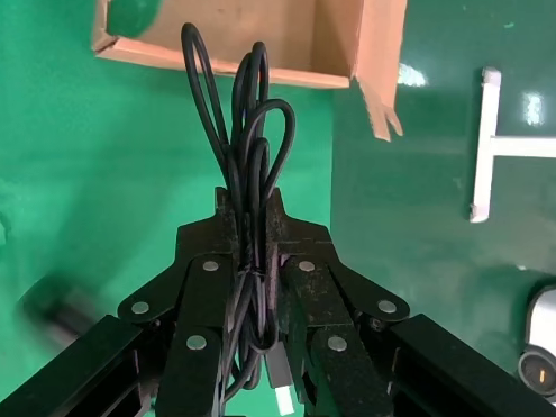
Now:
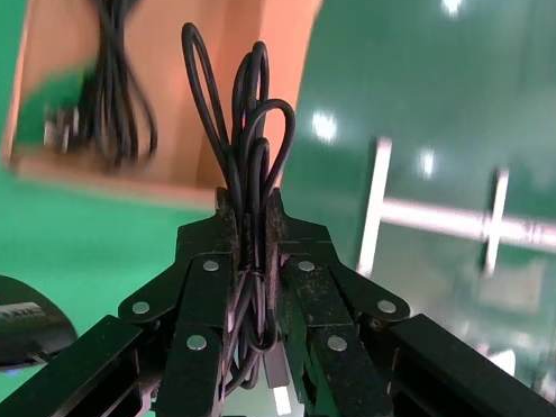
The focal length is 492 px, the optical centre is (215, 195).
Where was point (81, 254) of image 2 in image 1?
[192, 158]
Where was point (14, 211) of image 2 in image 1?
[115, 110]
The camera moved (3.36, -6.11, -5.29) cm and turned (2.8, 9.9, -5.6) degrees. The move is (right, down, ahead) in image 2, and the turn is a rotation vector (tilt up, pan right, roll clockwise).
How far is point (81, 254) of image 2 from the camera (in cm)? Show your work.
In image 1: (192, 158)
Lens distortion: small
Without the rotation = (192, 158) rotated by (-2.8, -9.9, 5.6) degrees = (108, 175)
Disparity in y = 175 − 254 = -79 px
Pixels from centre = 175 − 195 = -20 px
Depth = (focal length × move down − pixels from centre × move ahead) / disparity = (492 × (-6.11) − (-20) × (-5.29)) / (-79) = (-3006.12 − 105.8) / (-79) = -3111.92 / (-79) = 39.4 cm
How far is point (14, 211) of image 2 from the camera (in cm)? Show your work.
In image 1: (115, 110)
Lens distortion: small
Without the rotation = (115, 110) rotated by (-2.8, -9.9, 5.6) degrees = (32, 117)
Disparity in y = 117 − 211 = -94 px
Pixels from centre = 117 − 195 = -78 px
Depth = (focal length × move down − pixels from centre × move ahead) / disparity = (492 × (-6.11) − (-78) × (-5.29)) / (-94) = (-3006.12 − 412.62) / (-94) = -3418.74 / (-94) = 36.4 cm
